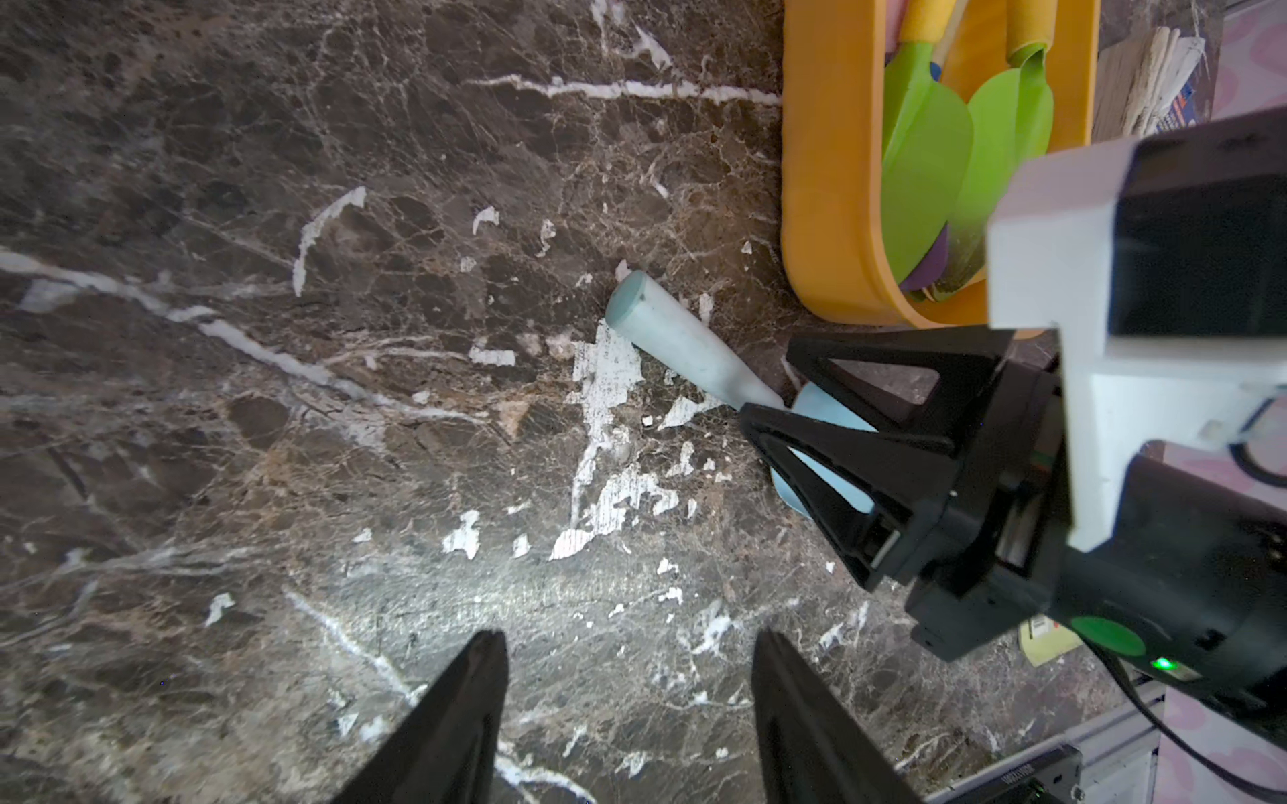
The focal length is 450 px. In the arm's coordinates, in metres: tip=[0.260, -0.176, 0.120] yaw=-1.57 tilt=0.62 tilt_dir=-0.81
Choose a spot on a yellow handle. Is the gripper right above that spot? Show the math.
Yellow handle: at (918, 31)
Where the gripper would land: (512, 513)
Offset right in the picture ≈ 0.161 m
Offset up in the picture ≈ 0.191 m
Picture right, in the arm's axes = (cos(yaw), sin(yaw)) = (cos(-1.57), sin(-1.57)) = (0.001, -1.000)
Picture up, in the arm's axes = (-sin(yaw), cos(yaw)) = (1.000, 0.001)
Move = offset right · picture right + offset up · picture up = 0.161 · (0.001, -1.000) + 0.191 · (1.000, 0.001) = (0.191, -0.161) m
New position = tip + move = (0.260, -0.176) + (0.191, -0.161) = (0.451, -0.337) m
Length of the move = √(0.191² + (-0.161)²) = 0.250 m
Lined up (within 0.02 m)? 0.250 ≥ 0.02, so no
